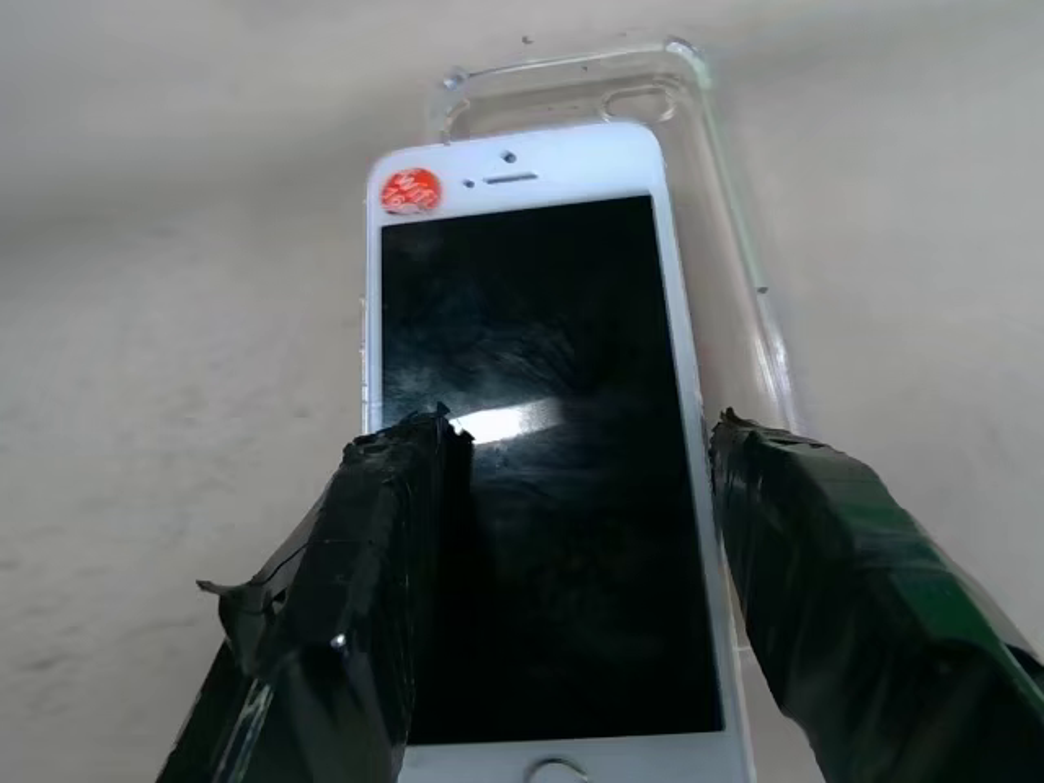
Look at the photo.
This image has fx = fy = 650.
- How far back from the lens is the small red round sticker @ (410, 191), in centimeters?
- approximately 12.1cm
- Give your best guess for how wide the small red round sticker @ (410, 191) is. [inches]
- approximately 0.5in
